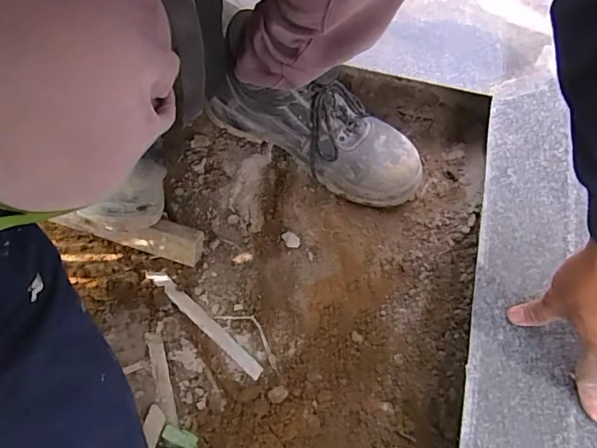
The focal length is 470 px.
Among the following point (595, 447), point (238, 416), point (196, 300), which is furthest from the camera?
point (196, 300)

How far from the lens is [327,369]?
519mm

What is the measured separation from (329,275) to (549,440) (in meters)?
0.270

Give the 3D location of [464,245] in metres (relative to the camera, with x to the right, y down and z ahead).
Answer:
(0.208, 0.026, 0.583)

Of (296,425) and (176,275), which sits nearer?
(296,425)

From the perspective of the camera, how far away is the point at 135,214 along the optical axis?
1.688ft

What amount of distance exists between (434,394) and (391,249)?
0.172 m

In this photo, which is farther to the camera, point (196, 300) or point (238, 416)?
point (196, 300)

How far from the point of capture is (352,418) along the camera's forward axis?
0.504 meters

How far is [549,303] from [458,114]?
0.318 m

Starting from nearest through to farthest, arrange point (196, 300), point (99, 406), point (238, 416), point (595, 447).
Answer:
1. point (99, 406)
2. point (595, 447)
3. point (238, 416)
4. point (196, 300)

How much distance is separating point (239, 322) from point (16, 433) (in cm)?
29.3

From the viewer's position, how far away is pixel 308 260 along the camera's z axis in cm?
56.6

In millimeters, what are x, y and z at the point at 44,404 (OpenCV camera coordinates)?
(-150, 106, 273)

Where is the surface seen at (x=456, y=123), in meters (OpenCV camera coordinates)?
(0.220, -0.139, 0.650)

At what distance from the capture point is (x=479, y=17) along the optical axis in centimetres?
62.6

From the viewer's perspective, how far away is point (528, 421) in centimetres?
42.4

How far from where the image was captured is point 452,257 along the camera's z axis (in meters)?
0.577

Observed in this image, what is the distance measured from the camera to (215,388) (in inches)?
20.21

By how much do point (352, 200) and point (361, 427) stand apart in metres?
0.267

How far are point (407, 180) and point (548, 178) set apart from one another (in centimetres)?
15.4

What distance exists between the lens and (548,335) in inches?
17.88

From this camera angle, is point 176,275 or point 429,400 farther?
point 176,275
